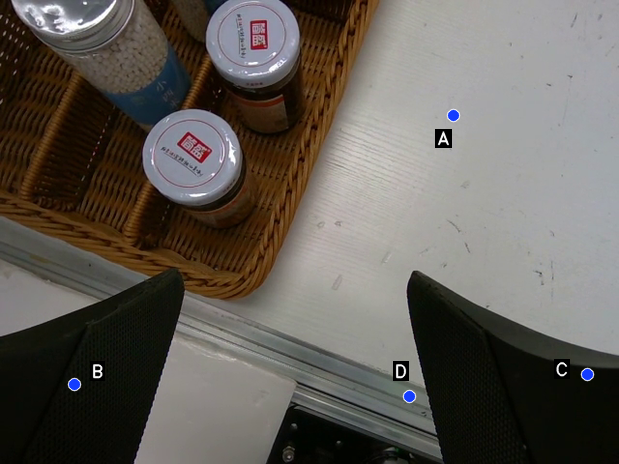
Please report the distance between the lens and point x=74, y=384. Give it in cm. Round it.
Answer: 8 centimeters
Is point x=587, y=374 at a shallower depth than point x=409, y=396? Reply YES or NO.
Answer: YES
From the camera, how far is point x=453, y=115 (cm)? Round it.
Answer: 34 centimeters
